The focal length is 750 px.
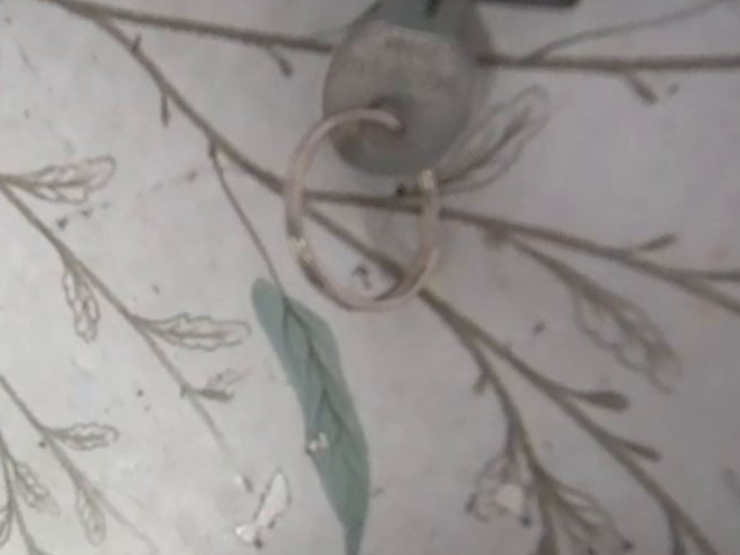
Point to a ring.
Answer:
(357, 209)

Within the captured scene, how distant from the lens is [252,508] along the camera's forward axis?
9.4cm

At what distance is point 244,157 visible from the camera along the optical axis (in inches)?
3.73

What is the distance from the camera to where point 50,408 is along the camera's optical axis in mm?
96

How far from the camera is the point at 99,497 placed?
0.095m

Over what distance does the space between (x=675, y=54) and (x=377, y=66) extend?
0.099 feet

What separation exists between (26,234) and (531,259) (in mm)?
64

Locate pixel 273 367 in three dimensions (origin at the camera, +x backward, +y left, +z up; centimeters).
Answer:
(-9.4, 1.3, -1.1)

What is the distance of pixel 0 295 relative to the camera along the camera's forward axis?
97 mm

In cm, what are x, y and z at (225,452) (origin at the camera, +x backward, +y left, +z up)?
(-9.4, 1.9, -2.1)

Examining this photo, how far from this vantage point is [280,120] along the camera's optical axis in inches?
3.72

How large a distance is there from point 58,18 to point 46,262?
30 mm

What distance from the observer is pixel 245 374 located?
0.309 ft

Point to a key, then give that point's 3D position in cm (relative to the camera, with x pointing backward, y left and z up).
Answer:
(399, 58), at (-8.8, -0.2, 2.2)

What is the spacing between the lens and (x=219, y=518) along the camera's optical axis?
94mm
